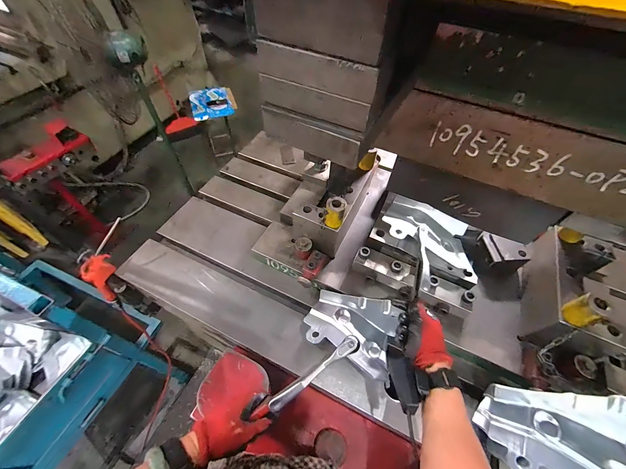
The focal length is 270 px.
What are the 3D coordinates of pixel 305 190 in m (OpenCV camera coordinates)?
(-0.022, -0.125, 0.758)

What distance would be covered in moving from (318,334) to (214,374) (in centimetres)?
21.1

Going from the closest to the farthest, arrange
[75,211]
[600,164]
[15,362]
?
[600,164], [15,362], [75,211]

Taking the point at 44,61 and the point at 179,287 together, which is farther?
the point at 44,61

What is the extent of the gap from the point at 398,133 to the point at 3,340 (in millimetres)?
1133

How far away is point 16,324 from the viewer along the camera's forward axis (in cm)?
75.5

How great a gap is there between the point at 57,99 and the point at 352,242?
5.334 feet

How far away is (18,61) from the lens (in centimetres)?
112.7

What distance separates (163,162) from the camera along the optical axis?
189.7 centimetres

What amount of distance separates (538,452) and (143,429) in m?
1.27

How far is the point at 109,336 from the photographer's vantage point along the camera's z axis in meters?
0.71

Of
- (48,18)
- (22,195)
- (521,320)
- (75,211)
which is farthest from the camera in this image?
(75,211)

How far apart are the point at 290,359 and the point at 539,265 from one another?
1.911 ft

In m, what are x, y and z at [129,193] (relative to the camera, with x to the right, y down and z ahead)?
(-1.186, -0.267, 1.738)

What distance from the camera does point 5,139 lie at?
3.761 feet

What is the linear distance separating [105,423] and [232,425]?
3.431 feet

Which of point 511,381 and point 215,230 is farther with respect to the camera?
point 215,230

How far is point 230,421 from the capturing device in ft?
1.32

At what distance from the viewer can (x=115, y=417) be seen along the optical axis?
107.2 cm

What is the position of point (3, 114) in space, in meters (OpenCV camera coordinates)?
(-1.280, -0.497, 1.110)

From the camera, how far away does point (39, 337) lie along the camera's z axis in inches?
30.12

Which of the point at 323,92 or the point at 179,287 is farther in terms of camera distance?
the point at 179,287

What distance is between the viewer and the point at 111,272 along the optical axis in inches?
24.27
